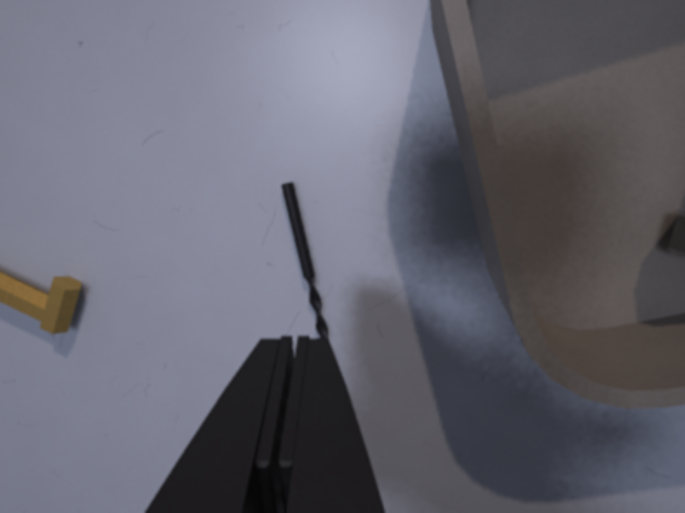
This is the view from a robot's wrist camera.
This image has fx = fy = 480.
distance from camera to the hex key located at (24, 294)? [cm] Its depth is about 15.3 centimeters.
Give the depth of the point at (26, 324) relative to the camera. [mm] Roughly 164 millimeters.
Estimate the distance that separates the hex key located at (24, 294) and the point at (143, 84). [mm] Close to 77 millimeters.
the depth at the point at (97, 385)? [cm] The depth is 16.7 centimeters.
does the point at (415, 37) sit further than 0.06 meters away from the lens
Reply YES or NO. YES
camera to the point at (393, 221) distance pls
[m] I'd estimate 0.138 meters.
